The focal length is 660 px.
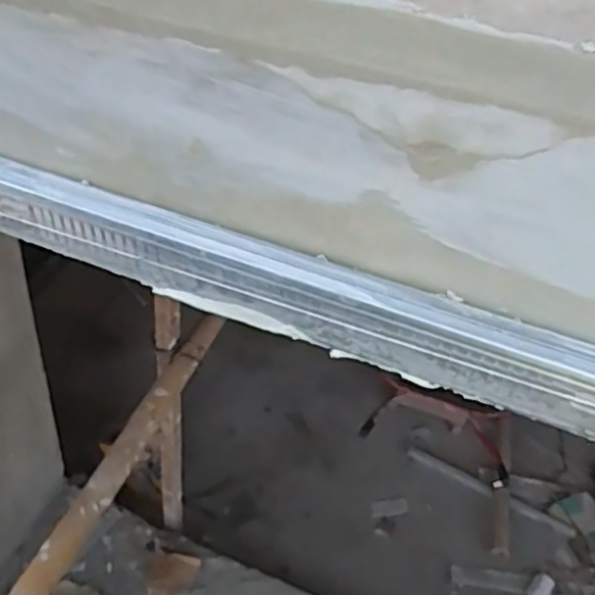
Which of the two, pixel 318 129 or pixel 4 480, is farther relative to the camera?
pixel 4 480

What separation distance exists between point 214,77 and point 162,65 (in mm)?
21

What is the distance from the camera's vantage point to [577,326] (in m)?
0.256

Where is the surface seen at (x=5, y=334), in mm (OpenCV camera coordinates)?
(-923, 110, 2062)

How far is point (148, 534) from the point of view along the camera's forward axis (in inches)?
101.19

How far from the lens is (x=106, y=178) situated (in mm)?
285

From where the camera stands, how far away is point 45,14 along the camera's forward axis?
0.236m

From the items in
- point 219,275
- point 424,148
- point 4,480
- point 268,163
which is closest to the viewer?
point 424,148

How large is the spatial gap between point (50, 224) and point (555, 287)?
213mm

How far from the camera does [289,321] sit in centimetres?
28.3

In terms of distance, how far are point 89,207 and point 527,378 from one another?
0.632 feet

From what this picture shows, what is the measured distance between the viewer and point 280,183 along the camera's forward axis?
258 mm

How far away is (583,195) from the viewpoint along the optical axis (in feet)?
0.714

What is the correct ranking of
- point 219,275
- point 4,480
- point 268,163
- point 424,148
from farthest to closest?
point 4,480, point 219,275, point 268,163, point 424,148

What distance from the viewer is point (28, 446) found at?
7.995 ft

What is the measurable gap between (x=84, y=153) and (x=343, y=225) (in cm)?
11.9

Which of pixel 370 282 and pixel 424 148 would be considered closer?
pixel 424 148

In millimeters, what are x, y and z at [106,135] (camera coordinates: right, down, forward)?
(-81, -69, 269)

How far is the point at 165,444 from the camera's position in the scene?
2327mm

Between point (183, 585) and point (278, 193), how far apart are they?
2.460m

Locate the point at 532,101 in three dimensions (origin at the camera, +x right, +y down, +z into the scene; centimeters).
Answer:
(7.5, -6.3, 21.0)

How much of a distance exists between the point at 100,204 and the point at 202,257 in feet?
0.180
